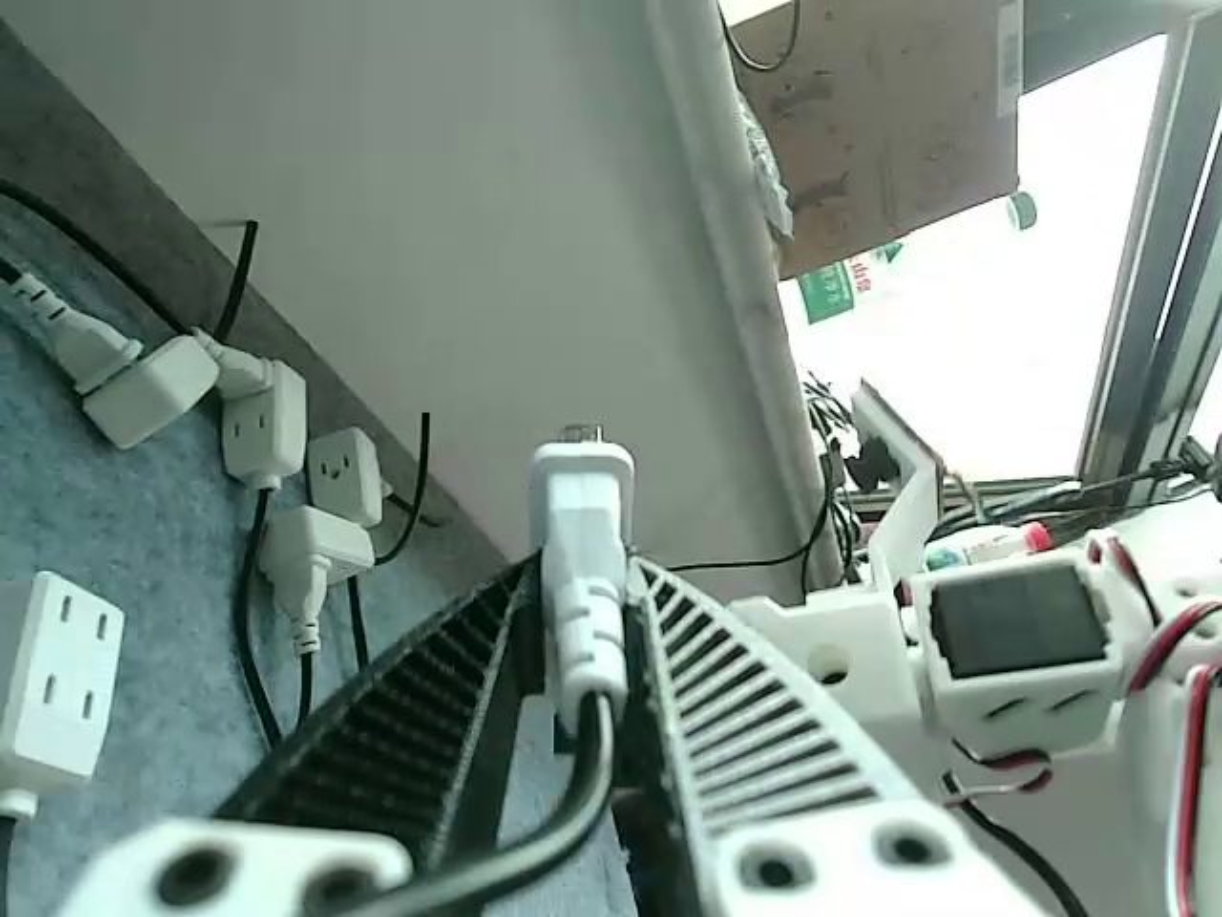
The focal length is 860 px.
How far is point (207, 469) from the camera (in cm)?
34.2
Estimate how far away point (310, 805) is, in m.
0.08
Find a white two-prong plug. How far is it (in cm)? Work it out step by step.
Location: (577, 554)
Edge pixels: (543, 586), (625, 589)
Size in the image = sqrt((625 - 543)^2 + (589 - 586)^2) = 82 px
Real size ≈ 1.2 cm
Distance = focal length * real size / size in the image = 860 * 1.2 / 82 = 12.6 cm
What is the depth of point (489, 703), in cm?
10.2
